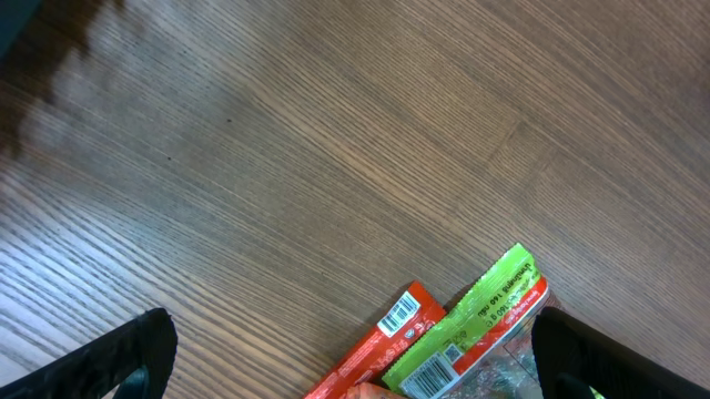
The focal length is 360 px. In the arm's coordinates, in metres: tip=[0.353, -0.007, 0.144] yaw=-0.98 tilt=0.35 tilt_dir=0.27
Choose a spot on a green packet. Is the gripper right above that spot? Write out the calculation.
Green packet: pixel (508, 292)
Where the gripper would land: (329, 220)
Error right in the image ≈ 0.132 m
Error up in the image ≈ -0.053 m
Image right, in the arm's axes = (cos(yaw), sin(yaw)) = (cos(-0.98), sin(-0.98)) = (0.557, -0.830)
Image up, in the arm's axes = (-sin(yaw), cos(yaw)) = (0.830, 0.557)
Move = error right · image right + error up · image up = 0.132 · (0.557, -0.830) + (-0.053) · (0.830, 0.557) = (0.030, -0.139) m
Goal = tip + move = (0.353, -0.007) + (0.030, -0.139) = (0.383, -0.146) m
Length of the move = √(0.030² + (-0.139)²) = 0.142 m
Lined up (within 0.02 m)? 0.142 ≥ 0.02, so no
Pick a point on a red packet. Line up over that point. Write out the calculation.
Red packet: pixel (415, 314)
Where the gripper would land: (329, 220)
Error right in the image ≈ 0.062 m
Error up in the image ≈ -0.068 m
Image right, in the arm's axes = (cos(yaw), sin(yaw)) = (cos(-0.98), sin(-0.98)) = (0.557, -0.830)
Image up, in the arm's axes = (-sin(yaw), cos(yaw)) = (0.830, 0.557)
Move = error right · image right + error up · image up = 0.062 · (0.557, -0.830) + (-0.068) · (0.830, 0.557) = (-0.022, -0.089) m
Goal = tip + move = (0.353, -0.007) + (-0.022, -0.089) = (0.331, -0.096) m
Length of the move = √((-0.022)² + (-0.089)²) = 0.092 m
Lined up already (within 0.02 m)? 0.092 ≥ 0.02, so no
